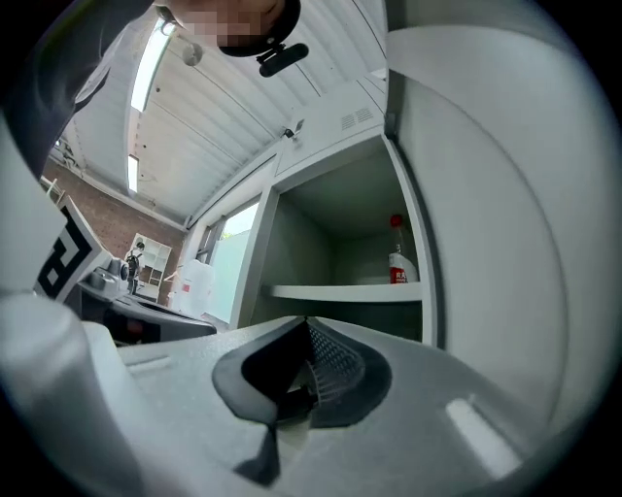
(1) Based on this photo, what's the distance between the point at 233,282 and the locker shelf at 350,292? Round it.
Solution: 193 cm
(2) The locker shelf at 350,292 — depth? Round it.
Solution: 19 cm
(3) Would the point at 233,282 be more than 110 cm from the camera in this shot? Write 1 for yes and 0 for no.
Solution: 1
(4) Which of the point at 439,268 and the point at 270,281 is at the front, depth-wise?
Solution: The point at 439,268
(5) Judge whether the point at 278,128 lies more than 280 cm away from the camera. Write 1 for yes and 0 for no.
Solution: 0
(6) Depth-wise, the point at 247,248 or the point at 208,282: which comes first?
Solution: The point at 247,248
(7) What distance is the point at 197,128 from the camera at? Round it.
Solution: 129 cm
